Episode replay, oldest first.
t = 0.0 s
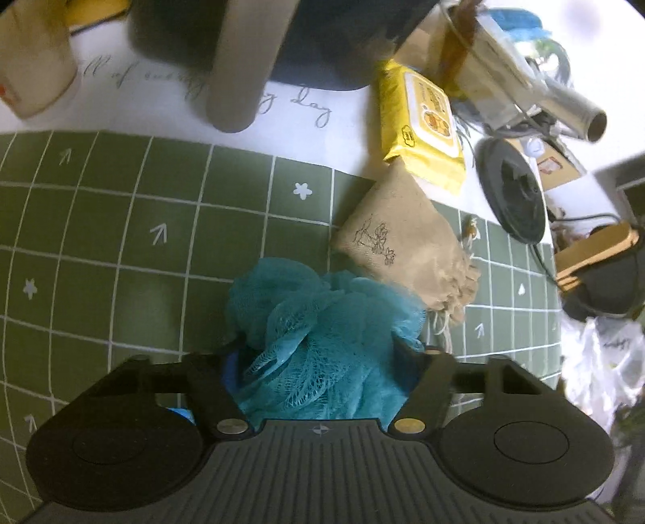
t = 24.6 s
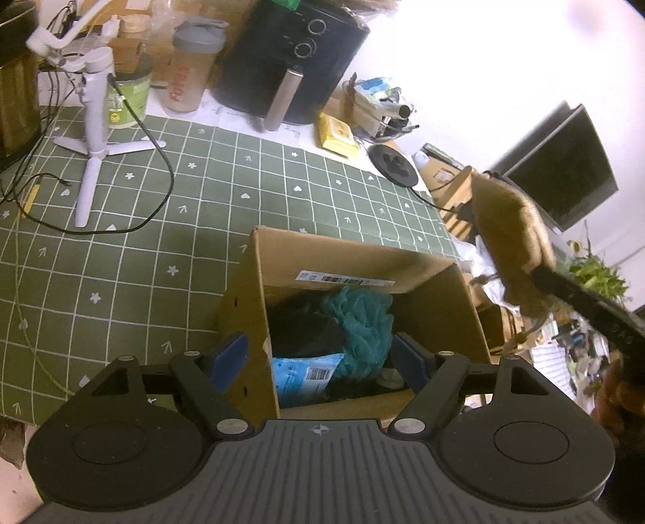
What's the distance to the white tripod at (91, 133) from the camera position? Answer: approx. 28.9 cm
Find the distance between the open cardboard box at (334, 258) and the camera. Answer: approx. 29.3 cm
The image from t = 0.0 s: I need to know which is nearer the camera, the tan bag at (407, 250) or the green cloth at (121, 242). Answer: the green cloth
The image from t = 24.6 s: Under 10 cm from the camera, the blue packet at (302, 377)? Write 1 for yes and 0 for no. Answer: 0
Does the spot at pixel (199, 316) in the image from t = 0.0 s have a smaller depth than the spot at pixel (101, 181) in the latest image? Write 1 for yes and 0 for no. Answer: 1
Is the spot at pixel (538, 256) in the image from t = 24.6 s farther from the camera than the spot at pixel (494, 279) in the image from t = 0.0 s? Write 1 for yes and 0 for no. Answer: 0
